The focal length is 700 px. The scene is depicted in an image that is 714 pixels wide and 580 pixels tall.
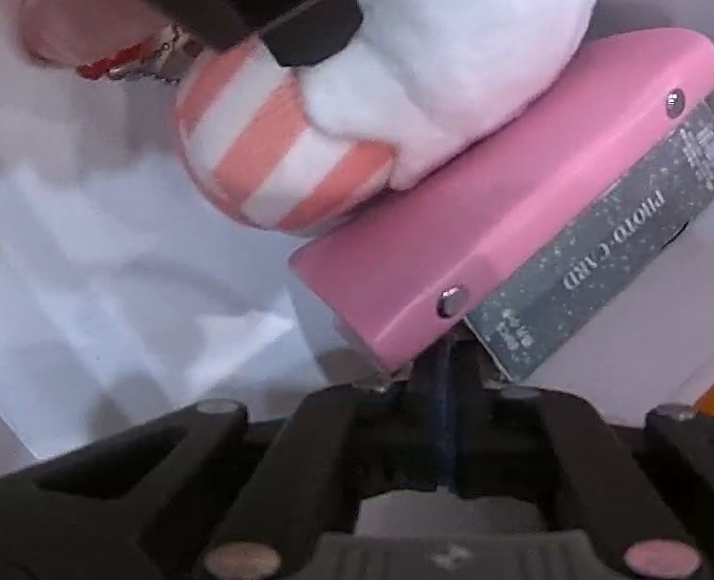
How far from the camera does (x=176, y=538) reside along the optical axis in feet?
0.23

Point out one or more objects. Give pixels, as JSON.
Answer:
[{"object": "stiff pink binder", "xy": [504, 201]}]

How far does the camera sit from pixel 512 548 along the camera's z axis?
0.06 meters

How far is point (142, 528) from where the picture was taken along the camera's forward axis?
0.07 m

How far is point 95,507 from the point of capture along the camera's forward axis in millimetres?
68

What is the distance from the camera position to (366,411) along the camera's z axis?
101 millimetres

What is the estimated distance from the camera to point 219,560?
6.3 cm
